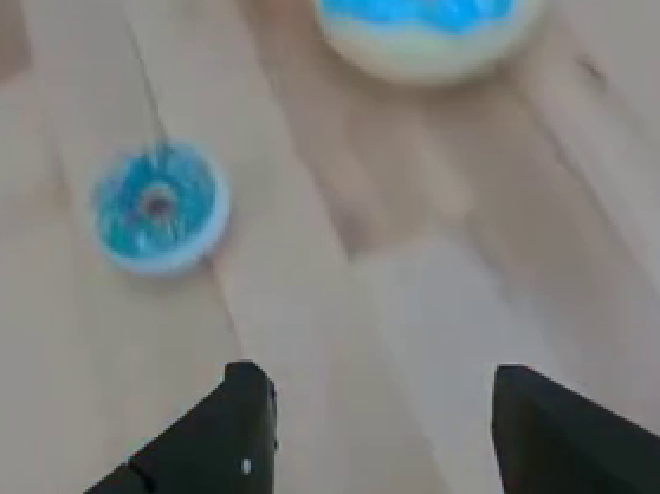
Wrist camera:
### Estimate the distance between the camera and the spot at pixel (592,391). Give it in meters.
~0.221 m

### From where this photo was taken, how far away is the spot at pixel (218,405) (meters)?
~0.091 m

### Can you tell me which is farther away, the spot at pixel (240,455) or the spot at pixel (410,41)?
the spot at pixel (410,41)

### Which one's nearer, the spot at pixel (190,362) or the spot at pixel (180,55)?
the spot at pixel (190,362)

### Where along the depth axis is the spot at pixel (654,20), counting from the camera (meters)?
~0.268 m

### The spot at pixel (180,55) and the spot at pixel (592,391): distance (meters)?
~0.198 m

